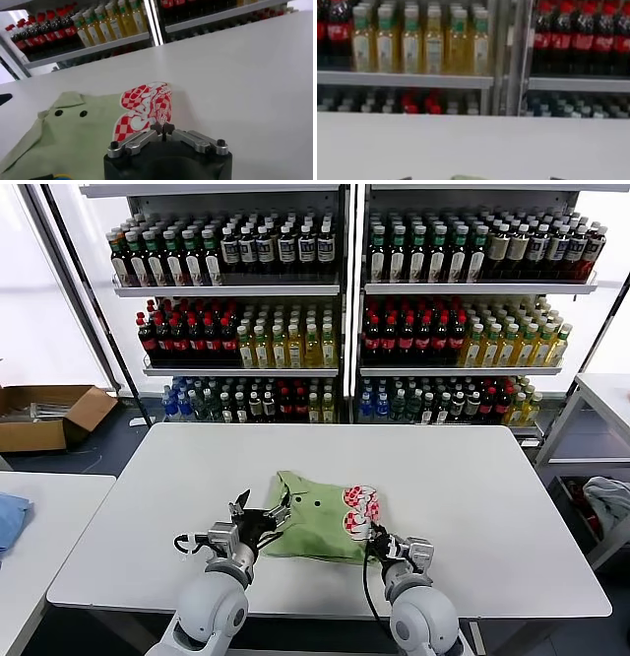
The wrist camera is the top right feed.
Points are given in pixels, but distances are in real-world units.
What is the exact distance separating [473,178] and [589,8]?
86.0 centimetres

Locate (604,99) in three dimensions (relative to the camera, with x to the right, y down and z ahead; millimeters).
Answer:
(539, 41, 1389)

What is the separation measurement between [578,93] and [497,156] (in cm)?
96.8

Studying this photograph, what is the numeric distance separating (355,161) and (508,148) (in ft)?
0.720

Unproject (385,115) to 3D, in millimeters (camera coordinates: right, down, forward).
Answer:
(-154, 44, 578)

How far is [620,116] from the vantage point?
1263 mm

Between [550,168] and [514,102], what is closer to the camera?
[550,168]

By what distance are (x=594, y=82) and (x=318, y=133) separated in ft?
2.905

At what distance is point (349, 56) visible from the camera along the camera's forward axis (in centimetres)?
103.3

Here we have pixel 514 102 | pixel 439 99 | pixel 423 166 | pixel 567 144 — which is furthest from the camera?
pixel 439 99

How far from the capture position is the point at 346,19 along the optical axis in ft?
3.264

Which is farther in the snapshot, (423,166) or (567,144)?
(567,144)

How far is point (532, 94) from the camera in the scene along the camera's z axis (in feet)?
4.430

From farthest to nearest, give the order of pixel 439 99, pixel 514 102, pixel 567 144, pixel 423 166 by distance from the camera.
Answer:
1. pixel 439 99
2. pixel 514 102
3. pixel 567 144
4. pixel 423 166

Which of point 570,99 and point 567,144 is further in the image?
point 570,99

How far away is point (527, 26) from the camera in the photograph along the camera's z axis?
3.045 ft

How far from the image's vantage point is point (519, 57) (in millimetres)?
956

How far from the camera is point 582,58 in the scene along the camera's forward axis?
112.1 centimetres

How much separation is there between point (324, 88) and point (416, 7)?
0.502 metres

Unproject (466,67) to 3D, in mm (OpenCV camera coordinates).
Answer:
(-23, -73, 1087)

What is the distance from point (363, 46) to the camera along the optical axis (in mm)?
1015

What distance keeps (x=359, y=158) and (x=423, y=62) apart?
645 millimetres

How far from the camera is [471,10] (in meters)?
1.107
